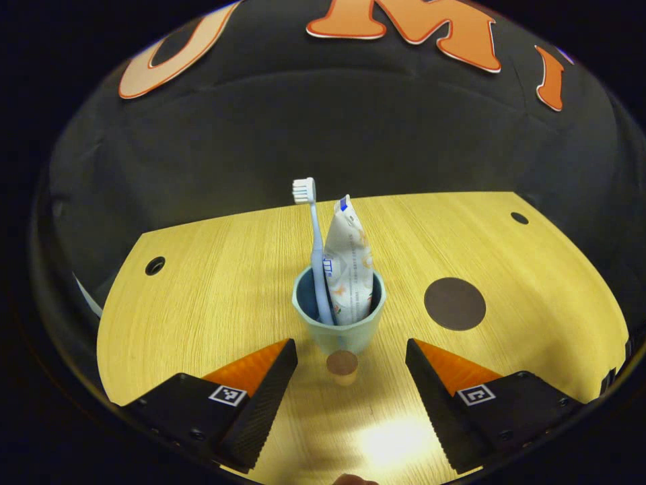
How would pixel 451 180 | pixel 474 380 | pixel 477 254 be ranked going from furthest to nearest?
1. pixel 451 180
2. pixel 477 254
3. pixel 474 380

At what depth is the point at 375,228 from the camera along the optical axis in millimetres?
368

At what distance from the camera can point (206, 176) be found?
14.46 inches

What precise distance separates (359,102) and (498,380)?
16.26 inches

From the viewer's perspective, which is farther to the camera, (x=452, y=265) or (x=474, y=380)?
(x=452, y=265)

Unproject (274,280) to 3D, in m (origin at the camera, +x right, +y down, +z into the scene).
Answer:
(-0.073, 0.063, 0.307)

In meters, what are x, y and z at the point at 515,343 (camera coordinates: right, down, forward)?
(0.244, 0.151, 0.164)

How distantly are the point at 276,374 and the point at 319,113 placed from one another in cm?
38.6

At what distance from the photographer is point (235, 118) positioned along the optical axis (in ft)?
0.938

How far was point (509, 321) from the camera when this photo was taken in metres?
0.191

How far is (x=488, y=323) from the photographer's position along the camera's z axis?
19.9 cm

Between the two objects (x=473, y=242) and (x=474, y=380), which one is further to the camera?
(x=473, y=242)

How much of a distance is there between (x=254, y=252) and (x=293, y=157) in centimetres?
20.4

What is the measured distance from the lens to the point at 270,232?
0.394m

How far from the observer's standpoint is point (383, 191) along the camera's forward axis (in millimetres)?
440

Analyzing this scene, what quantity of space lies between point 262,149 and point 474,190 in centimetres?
51.7

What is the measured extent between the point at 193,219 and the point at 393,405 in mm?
540

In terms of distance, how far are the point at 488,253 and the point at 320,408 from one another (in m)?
0.366

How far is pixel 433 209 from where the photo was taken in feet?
1.321

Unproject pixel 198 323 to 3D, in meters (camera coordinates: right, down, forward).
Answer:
(-0.187, 0.131, 0.257)

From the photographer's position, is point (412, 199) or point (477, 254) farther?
point (412, 199)

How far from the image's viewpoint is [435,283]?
263 millimetres

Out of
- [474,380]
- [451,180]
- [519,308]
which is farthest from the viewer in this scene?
[451,180]
